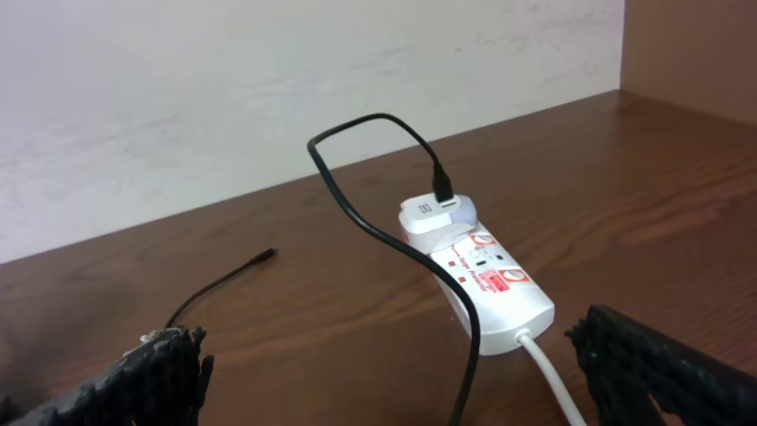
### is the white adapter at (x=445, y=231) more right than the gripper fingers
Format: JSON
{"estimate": true}

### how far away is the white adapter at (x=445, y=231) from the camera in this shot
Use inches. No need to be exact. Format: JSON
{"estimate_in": 14}

